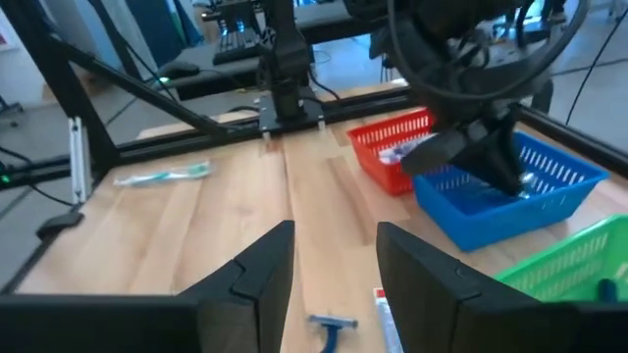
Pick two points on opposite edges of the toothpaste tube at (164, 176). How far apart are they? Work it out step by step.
True span ~ 16.6 cm
Edges: (118, 186), (211, 168)
Span in pixels = sqrt((211 - 118)**2 + (186 - 168)**2) = 95 px
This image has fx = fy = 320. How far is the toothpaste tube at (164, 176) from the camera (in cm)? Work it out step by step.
Depth = focal length * true span / span in pixels = 320 * 16.6 / 95 = 55.9 cm
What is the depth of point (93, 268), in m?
0.378
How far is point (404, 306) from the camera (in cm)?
8.2
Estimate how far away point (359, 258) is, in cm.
32.9
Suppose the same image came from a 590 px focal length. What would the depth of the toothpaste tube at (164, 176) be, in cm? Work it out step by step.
Depth = focal length * true span / span in pixels = 590 * 16.6 / 95 = 103.1 cm
